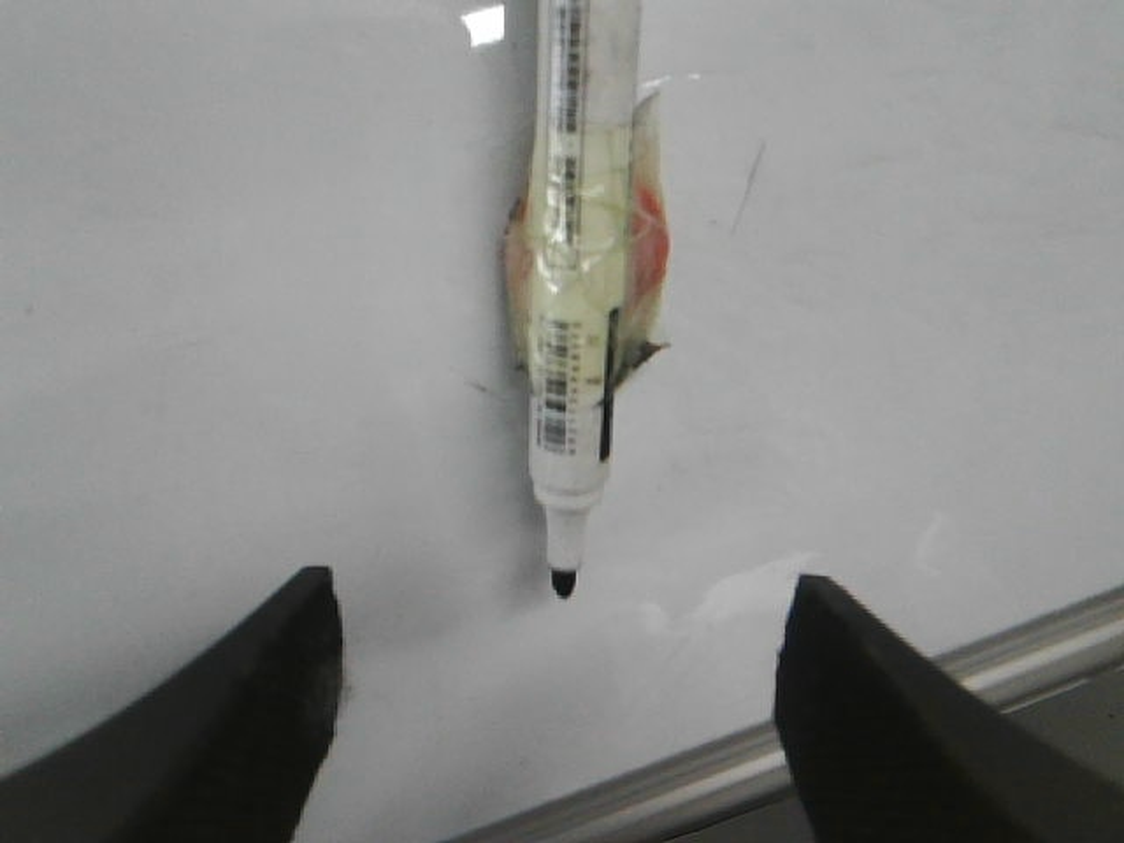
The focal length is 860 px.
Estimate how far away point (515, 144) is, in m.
0.15
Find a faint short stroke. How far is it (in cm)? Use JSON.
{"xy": [749, 183], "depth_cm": 16.2}
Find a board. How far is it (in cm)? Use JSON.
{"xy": [264, 264], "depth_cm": 15.0}
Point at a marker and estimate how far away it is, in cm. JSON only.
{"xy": [578, 315], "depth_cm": 13.8}
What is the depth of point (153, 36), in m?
0.14
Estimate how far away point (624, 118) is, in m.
0.13
